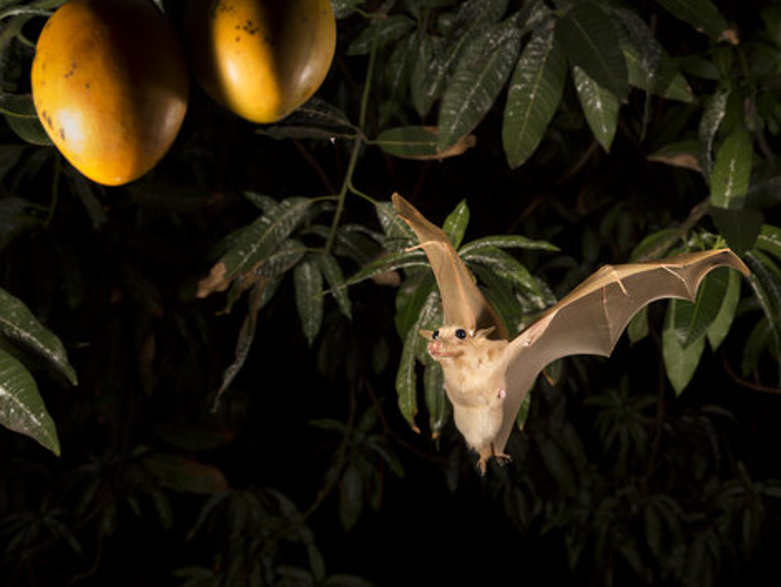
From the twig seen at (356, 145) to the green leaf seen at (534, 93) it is 20.1 cm.
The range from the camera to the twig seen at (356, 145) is 113.8 cm.
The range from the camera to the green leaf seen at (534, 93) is 104.6 cm.
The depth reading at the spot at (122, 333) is 153.4 cm.
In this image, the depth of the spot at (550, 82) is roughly 104.8 cm.
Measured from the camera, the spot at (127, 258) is 151.0 cm away.
